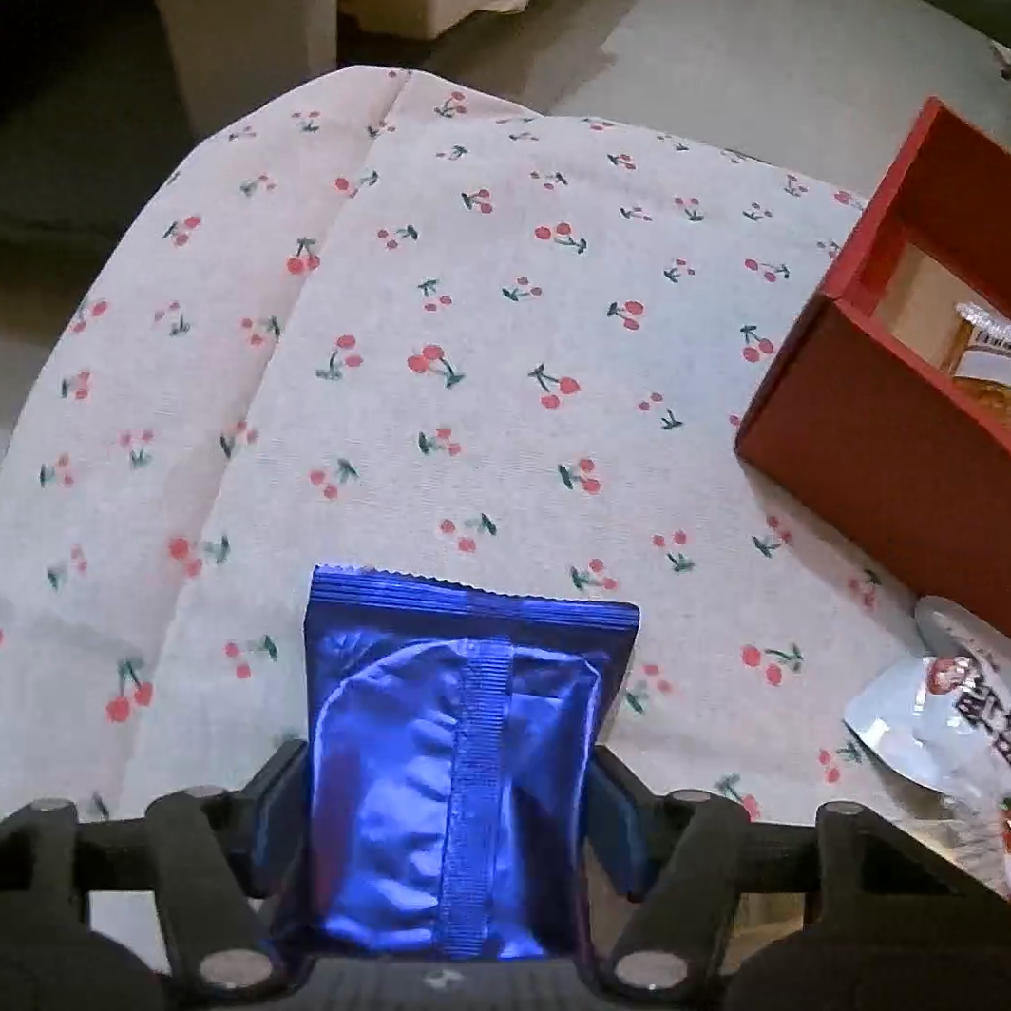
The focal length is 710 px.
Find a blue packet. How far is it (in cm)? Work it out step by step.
Pixel: (459, 772)
Endpoints: (306, 755), (583, 792)
Size in pixels = √((583 - 306)² + (792 - 755)²) = 279 px
Real size ≈ 5.2 cm
Depth = focal length · real size / size in pixels = 710 · 5.2 / 279 = 13.2 cm
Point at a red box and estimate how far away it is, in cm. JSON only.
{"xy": [940, 467], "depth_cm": 14.0}
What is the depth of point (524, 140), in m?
0.24
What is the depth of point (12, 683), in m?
0.16
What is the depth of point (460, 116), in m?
0.25
